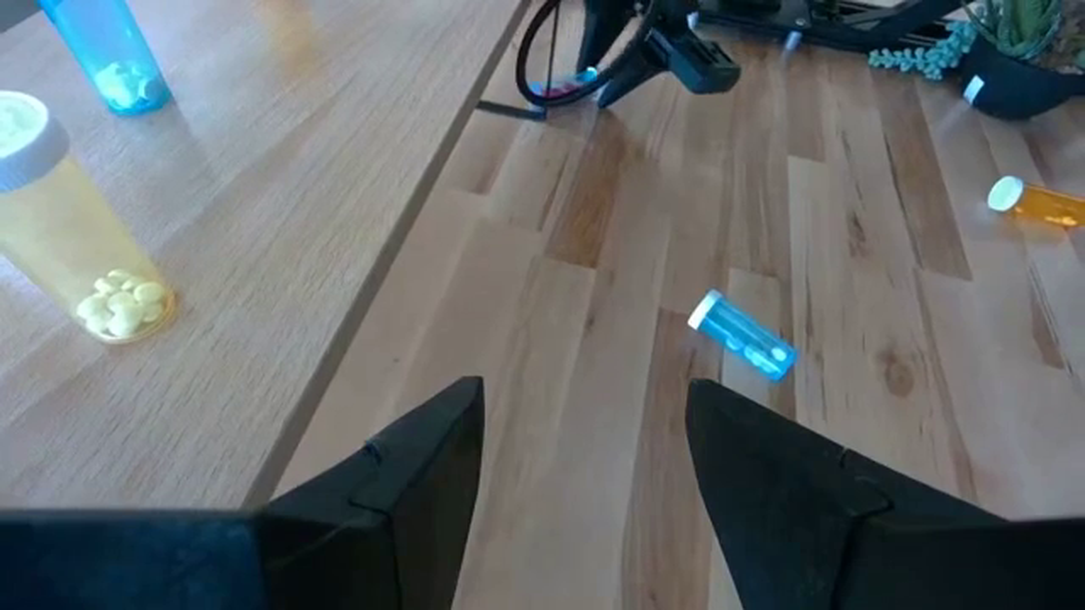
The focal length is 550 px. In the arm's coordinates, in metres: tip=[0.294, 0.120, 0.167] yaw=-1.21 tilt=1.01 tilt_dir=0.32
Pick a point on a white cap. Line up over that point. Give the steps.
White cap: pixel (31, 133)
Where the gripper would land: (543, 590)
Offset right in the image: about -0.113 m
Offset up in the image: about 0.040 m
Image right, in the arm's axes = (cos(yaw), sin(yaw)) = (cos(-1.21), sin(-1.21)) = (0.353, -0.936)
Image up, in the arm's axes = (-sin(yaw), cos(yaw)) = (0.936, 0.353)
Move = offset right * image right + offset up * image up = -0.113 * (0.353, -0.936) + 0.040 * (0.936, 0.353) = (-0.002, 0.120) m
Goal = tip + move = (0.294, 0.120) + (-0.002, 0.120) = (0.292, 0.240) m
Distance to move = sqrt((-0.002)^2 + 0.120^2) = 0.120 m
Lined up before moving (within 0.02 m)? 0.120 >= 0.02, so no
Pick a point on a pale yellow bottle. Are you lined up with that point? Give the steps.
Pale yellow bottle: pixel (65, 239)
Where the gripper would land: (543, 590)
Offset right in the image: about -0.118 m
Offset up in the image: about 0.034 m
Image right, in the arm's axes = (cos(yaw), sin(yaw)) = (cos(-1.21), sin(-1.21)) = (0.353, -0.936)
Image up, in the arm's axes = (-sin(yaw), cos(yaw)) = (0.936, 0.353)
Move = offset right * image right + offset up * image up = -0.118 * (0.353, -0.936) + 0.034 * (0.936, 0.353) = (-0.010, 0.122) m
Goal = tip + move = (0.294, 0.120) + (-0.010, 0.122) = (0.284, 0.242) m
Distance to move = sqrt((-0.010)^2 + 0.122^2) = 0.122 m
Lined up (within 0.02 m)? 0.122 >= 0.02, so no
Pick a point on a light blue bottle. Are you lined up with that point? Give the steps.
Light blue bottle: pixel (111, 51)
Where the gripper would land: (543, 590)
Offset right in the image: about -0.162 m
Offset up in the image: about 0.134 m
Image right, in the arm's axes = (cos(yaw), sin(yaw)) = (cos(-1.21), sin(-1.21)) = (0.353, -0.936)
Image up, in the arm's axes = (-sin(yaw), cos(yaw)) = (0.936, 0.353)
Move = offset right * image right + offset up * image up = -0.162 * (0.353, -0.936) + 0.134 * (0.936, 0.353) = (0.068, 0.199) m
Goal = tip + move = (0.294, 0.120) + (0.068, 0.199) = (0.362, 0.319) m
Distance to move = sqrt(0.068^2 + 0.199^2) = 0.210 m
Lined up (within 0.02 m)? 0.210 >= 0.02, so no
